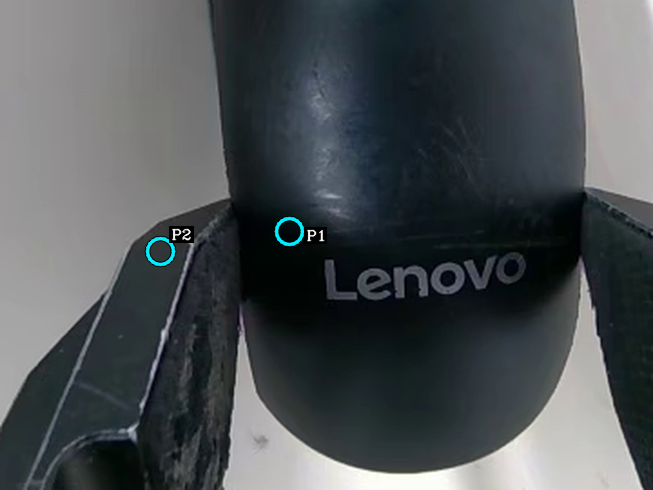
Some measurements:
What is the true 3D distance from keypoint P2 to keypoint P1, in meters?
0.020 metres

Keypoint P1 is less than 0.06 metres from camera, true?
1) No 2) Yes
1)

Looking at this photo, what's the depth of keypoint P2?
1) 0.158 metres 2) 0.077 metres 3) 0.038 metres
2)

